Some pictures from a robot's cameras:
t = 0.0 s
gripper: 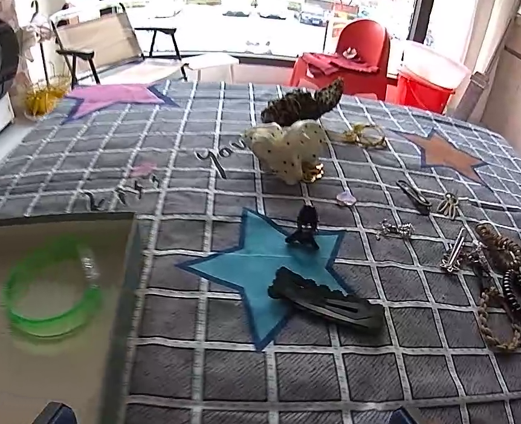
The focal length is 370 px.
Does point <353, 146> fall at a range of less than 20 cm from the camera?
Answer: No.
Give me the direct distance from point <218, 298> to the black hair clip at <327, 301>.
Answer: 7.4 cm.
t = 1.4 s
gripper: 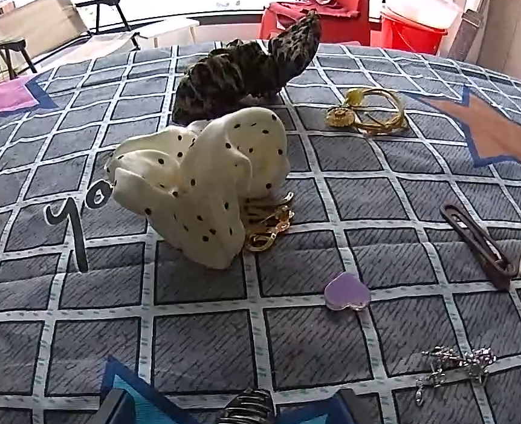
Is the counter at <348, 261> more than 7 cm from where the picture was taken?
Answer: Yes.
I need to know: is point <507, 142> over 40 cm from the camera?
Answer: No.
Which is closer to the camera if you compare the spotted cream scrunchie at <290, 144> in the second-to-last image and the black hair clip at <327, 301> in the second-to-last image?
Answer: The black hair clip.
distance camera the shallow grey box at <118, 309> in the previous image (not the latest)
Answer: 19.2 cm.
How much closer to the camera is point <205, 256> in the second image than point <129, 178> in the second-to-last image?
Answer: 20.0 cm.
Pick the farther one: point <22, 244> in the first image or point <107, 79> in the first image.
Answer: Point <107, 79> in the first image.
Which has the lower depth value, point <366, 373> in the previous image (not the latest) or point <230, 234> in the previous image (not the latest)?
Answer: Point <366, 373> in the previous image (not the latest).
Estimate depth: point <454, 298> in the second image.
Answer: 14.8 cm.
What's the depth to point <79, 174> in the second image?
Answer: 20.5 cm.
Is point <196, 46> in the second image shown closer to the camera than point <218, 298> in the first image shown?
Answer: No.
